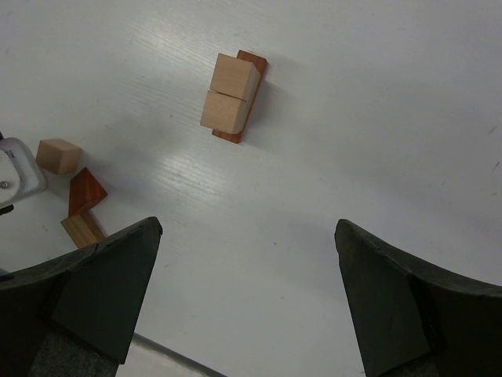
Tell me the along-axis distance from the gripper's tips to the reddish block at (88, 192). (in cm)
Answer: To be level with the reddish block at (88, 192), the gripper must still advance 13.4 cm.
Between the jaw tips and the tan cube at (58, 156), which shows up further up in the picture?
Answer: The tan cube at (58, 156) is further up in the picture.
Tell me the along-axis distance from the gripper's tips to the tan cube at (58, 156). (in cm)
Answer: To be level with the tan cube at (58, 156), the gripper must still advance 15.8 cm.
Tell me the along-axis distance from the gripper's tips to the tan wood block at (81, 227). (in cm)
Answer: To be level with the tan wood block at (81, 227), the gripper must still advance 11.4 cm.
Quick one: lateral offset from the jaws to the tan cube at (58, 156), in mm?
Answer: The left/right displacement of the tan cube at (58, 156) relative to the tool tip is 215 mm left.
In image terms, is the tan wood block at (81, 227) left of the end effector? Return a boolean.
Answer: true
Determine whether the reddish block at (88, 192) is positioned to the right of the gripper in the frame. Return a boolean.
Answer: false
